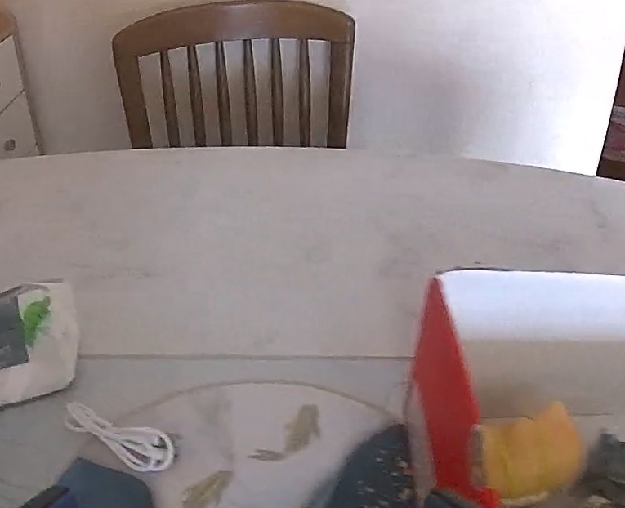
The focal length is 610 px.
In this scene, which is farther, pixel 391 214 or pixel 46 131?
pixel 46 131

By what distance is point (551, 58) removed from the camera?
1.172 m

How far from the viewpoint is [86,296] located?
0.435 m

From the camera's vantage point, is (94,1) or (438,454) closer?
(438,454)

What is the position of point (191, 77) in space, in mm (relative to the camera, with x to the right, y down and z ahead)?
(-225, -346, 1131)

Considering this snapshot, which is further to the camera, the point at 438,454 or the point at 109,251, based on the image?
the point at 109,251

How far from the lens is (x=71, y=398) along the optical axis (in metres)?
0.355

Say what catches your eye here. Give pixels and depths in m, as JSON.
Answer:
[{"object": "red box", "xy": [447, 367], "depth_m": 0.258}]

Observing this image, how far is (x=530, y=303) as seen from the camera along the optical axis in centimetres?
29.8

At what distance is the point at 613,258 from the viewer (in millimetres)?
497

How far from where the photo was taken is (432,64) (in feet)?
3.914

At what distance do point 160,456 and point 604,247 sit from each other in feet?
1.369

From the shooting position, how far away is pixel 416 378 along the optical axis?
12.33 inches

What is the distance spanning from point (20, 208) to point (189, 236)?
18.5 centimetres

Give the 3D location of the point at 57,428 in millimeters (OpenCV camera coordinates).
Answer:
(-154, 103, 336)

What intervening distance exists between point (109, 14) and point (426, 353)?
1079 mm

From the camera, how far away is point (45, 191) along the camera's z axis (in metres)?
0.565

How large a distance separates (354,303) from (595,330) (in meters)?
0.177
